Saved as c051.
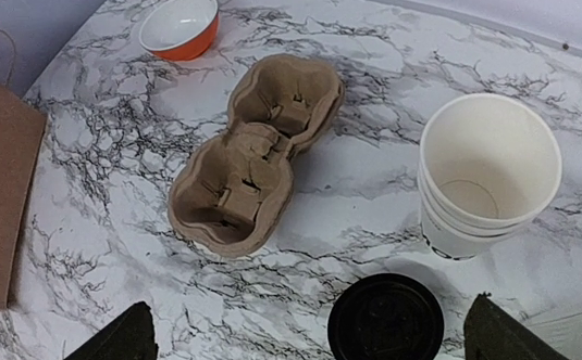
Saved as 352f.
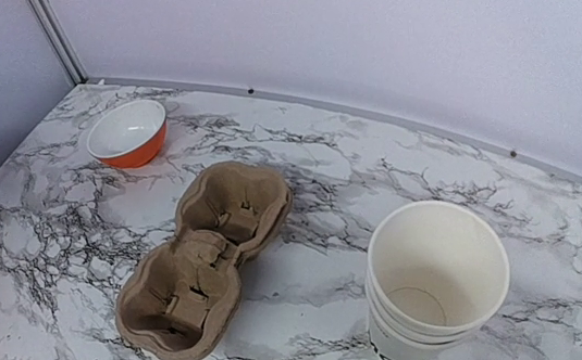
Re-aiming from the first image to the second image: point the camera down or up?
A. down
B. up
B. up
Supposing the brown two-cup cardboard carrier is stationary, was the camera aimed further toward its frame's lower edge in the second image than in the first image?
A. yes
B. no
B. no
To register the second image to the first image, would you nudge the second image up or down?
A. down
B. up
B. up
